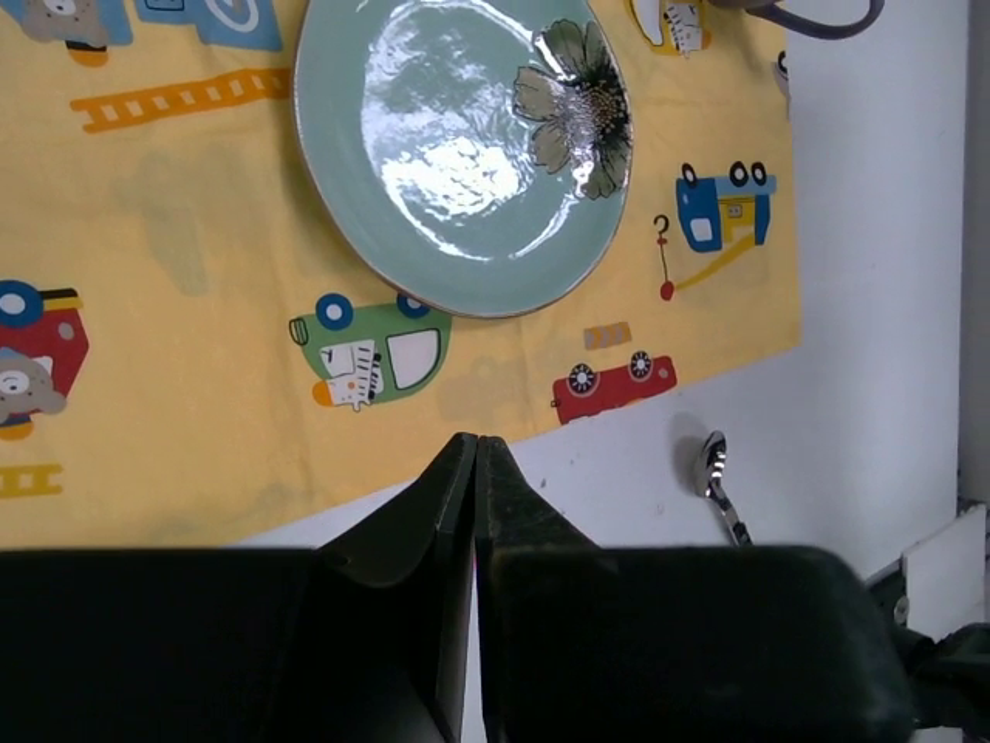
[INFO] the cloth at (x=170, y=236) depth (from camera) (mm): 256
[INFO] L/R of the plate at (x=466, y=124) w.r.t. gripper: left
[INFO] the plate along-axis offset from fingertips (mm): 223
